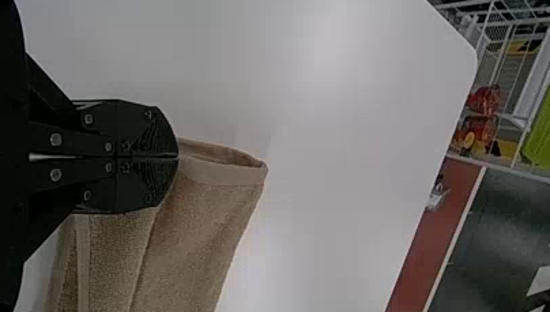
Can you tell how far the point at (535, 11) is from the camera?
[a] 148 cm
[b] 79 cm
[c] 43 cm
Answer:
[a] 148 cm
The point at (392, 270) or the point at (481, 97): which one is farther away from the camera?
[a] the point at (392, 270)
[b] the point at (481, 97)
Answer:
[b] the point at (481, 97)
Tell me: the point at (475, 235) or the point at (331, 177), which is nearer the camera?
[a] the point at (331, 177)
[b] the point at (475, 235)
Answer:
[a] the point at (331, 177)
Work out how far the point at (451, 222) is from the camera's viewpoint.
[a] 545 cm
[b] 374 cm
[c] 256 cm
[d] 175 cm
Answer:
[c] 256 cm
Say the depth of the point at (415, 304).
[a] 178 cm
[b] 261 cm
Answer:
[b] 261 cm
